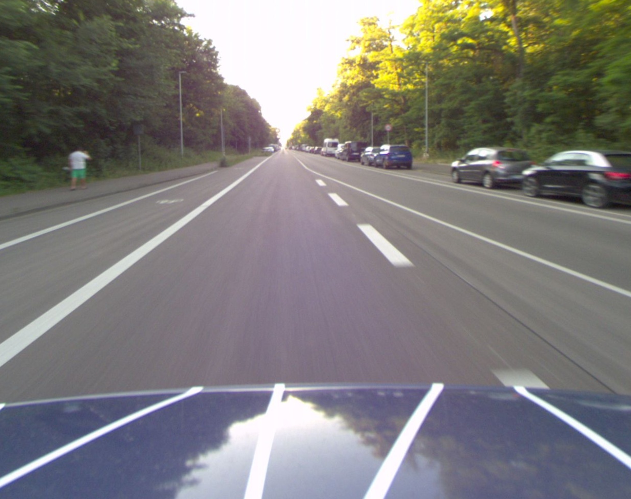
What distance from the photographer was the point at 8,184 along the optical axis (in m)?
16.4

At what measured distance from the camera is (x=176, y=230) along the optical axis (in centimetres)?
957

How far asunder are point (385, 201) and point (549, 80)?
17.5m

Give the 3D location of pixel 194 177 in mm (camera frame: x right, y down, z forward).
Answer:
(-7143, -4227, 26692)

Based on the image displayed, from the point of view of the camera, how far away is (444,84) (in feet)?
131

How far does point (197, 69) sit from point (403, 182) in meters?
35.3

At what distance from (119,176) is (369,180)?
44.3ft

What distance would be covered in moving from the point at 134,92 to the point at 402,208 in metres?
20.5

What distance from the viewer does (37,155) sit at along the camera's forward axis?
21.6 meters

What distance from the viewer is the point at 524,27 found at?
30363mm

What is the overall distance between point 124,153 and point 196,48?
24.7 metres

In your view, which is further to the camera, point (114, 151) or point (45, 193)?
point (114, 151)

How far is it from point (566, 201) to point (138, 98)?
22.6 meters

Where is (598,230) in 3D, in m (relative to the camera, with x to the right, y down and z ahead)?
(5.52, -0.47, 9.76)

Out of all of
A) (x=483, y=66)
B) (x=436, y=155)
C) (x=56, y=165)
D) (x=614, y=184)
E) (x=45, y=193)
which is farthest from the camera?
(x=436, y=155)

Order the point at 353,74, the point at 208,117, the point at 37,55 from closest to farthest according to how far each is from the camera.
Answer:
1. the point at 37,55
2. the point at 208,117
3. the point at 353,74

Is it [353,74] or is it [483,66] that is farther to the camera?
[353,74]

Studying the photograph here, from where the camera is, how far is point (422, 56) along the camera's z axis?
127 ft

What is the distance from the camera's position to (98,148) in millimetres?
23057

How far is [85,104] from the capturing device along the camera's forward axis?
67.9ft

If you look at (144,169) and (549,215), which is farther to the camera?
(144,169)

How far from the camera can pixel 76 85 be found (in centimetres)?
1550

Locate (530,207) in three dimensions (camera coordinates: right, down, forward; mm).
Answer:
(5698, -1230, 13019)
